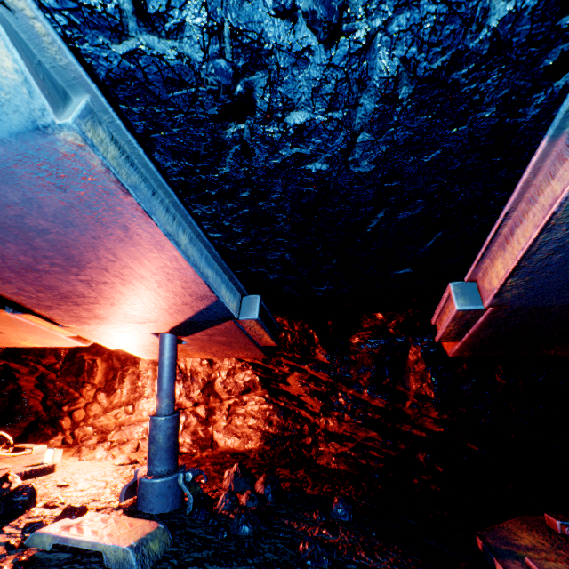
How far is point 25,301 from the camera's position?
220cm

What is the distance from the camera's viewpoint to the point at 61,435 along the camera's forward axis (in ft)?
15.8

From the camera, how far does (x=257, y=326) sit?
2.36 metres

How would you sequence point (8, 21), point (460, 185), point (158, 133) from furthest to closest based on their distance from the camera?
point (460, 185), point (158, 133), point (8, 21)

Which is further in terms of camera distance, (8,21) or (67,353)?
(67,353)

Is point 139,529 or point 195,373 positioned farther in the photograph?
point 195,373

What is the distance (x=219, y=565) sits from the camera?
172cm

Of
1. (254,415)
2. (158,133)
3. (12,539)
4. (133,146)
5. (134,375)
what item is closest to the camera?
(133,146)

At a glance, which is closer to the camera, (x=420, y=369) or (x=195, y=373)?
(x=420, y=369)

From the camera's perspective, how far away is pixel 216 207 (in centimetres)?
163

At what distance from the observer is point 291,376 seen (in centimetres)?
465

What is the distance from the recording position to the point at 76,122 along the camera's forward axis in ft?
3.21

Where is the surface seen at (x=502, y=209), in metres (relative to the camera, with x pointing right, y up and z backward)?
(1.17, 0.40, -1.52)

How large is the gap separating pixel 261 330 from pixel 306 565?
154 cm

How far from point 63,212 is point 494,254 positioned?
226cm

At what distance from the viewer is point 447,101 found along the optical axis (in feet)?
3.63

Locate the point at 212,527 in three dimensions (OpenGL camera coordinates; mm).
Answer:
(-525, -1784, -2088)

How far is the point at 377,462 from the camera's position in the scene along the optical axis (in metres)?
3.51

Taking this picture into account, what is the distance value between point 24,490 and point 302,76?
11.6 ft

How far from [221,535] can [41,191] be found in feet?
7.77

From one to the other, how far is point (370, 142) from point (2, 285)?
2563 millimetres

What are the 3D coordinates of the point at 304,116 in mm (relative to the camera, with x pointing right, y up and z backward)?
(86, 726, -1227)

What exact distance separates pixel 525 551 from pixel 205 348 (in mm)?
2907
